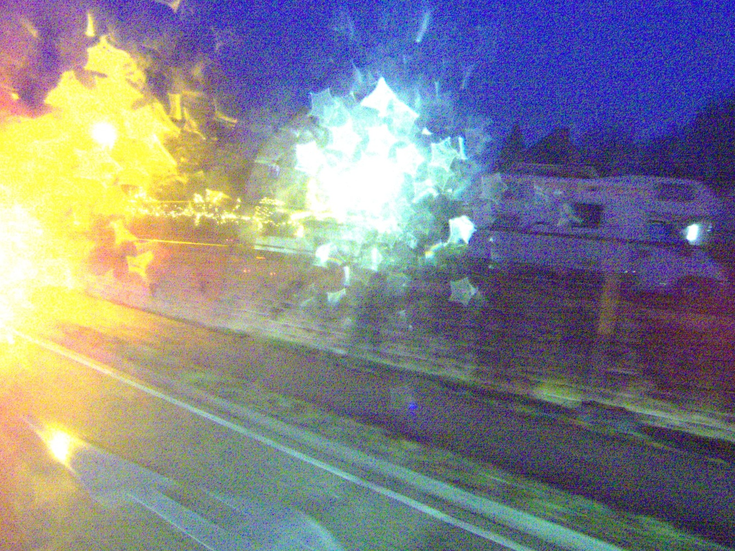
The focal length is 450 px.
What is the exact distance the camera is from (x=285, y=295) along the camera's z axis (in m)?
9.75

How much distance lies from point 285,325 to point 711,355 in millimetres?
7980

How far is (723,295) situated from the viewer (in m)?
7.71

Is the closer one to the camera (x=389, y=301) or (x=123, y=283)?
(x=389, y=301)

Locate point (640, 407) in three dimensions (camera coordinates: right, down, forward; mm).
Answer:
(4756, 2218, 7592)

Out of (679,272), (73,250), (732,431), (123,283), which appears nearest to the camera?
(732,431)

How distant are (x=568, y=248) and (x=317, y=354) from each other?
6163 mm

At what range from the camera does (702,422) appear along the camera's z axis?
24.0ft

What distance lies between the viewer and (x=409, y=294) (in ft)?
29.6

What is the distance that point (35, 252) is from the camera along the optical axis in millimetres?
16442

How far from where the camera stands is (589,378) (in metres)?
7.91

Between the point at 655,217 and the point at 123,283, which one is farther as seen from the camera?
the point at 123,283

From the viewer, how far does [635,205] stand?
10.0 metres

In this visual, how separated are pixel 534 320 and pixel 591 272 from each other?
2842 millimetres

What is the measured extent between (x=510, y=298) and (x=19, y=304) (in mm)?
9829

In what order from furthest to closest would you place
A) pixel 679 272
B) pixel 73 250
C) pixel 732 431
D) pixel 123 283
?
pixel 73 250 > pixel 123 283 > pixel 679 272 > pixel 732 431

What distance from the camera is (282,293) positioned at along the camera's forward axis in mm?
9818

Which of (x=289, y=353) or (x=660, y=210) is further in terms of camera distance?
(x=660, y=210)

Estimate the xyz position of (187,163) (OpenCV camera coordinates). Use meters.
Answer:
(-17.25, -10.33, 45.08)

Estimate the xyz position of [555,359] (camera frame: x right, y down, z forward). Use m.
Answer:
(3.45, 1.48, 8.11)

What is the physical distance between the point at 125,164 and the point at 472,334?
1454 inches

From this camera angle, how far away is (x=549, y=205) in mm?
10573

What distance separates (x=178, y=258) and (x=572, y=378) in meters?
9.21
